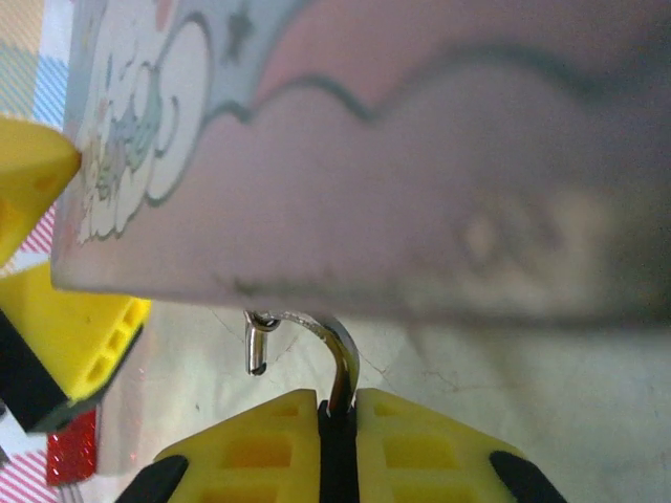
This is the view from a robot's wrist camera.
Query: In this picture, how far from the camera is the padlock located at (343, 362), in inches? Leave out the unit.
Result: 3
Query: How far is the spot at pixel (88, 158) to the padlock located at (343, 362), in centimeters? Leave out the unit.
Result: 8
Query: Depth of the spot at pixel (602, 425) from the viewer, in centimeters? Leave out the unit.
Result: 7
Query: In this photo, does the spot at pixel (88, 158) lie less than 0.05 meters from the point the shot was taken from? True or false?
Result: false
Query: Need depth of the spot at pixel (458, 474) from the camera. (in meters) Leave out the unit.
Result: 0.06
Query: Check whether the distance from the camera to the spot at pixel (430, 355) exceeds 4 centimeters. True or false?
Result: true
